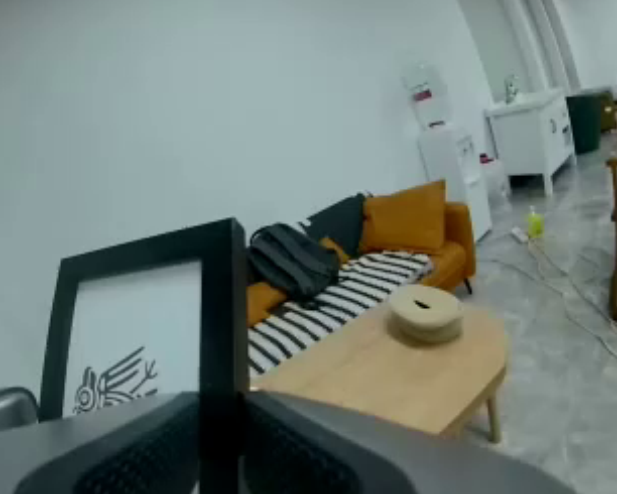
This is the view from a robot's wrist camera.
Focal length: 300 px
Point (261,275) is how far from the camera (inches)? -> approx. 61.4in
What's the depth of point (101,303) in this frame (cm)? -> approx. 12.0cm
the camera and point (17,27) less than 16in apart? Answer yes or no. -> no
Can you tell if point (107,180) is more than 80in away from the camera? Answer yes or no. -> no
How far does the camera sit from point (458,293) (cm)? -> approx. 180.8cm
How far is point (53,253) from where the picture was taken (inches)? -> approx. 45.1in
